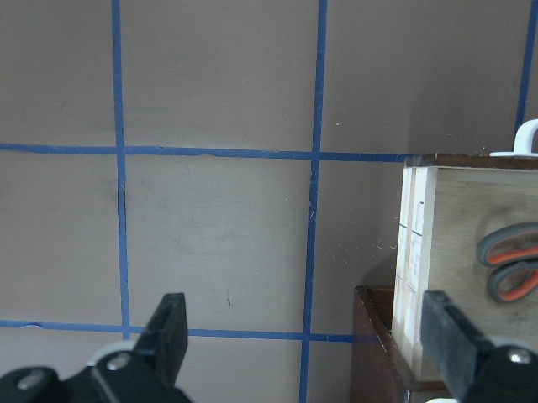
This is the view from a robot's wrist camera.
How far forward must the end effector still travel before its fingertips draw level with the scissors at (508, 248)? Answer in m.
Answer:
The scissors at (508, 248): 0.207 m.
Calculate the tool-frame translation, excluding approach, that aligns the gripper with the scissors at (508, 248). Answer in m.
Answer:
It's 0.202 m to the right and 0.048 m down.
